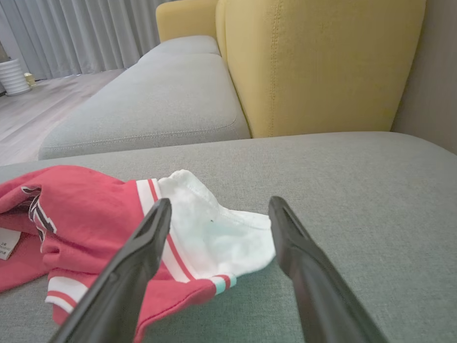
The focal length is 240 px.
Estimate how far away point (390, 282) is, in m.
0.191
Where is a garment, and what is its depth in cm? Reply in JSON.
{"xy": [75, 209], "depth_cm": 17.6}
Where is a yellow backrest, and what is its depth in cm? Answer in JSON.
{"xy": [317, 44], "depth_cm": 43.4}
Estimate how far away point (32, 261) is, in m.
0.228
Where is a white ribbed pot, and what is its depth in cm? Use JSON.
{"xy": [7, 71], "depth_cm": 270.5}
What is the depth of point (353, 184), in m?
0.293
